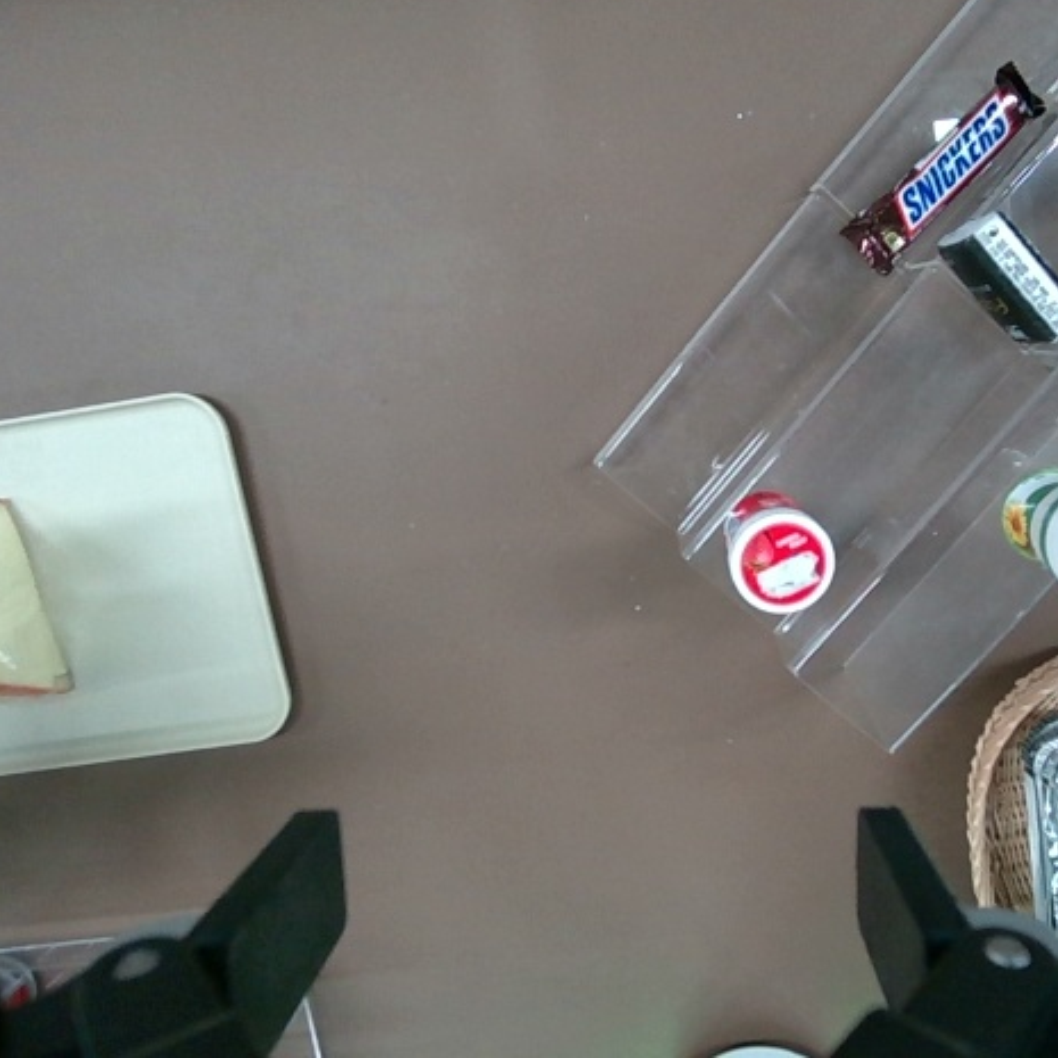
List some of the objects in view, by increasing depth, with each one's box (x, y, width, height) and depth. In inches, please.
1. white cup red lid: [728, 505, 107, 109], 16.2 in
2. chocolate bar: [840, 64, 207, 209], 20.0 in

